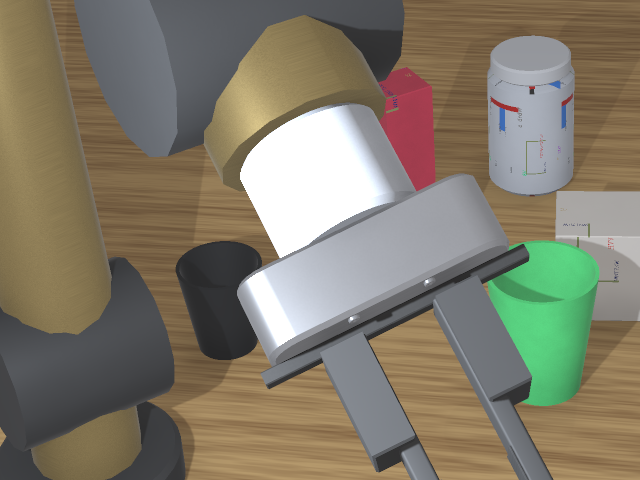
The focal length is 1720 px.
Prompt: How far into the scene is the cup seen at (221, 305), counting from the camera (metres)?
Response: Roughly 1.33 m.

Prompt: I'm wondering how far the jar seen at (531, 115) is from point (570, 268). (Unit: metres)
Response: Roughly 0.23 m.

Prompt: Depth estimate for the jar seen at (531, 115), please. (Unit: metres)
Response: Roughly 1.49 m.

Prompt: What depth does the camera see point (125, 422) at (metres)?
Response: Roughly 1.20 m.

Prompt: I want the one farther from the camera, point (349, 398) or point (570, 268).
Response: Point (570, 268).

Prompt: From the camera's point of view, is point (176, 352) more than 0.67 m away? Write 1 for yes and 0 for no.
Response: 1

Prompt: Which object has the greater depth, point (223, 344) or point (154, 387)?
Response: Point (223, 344).

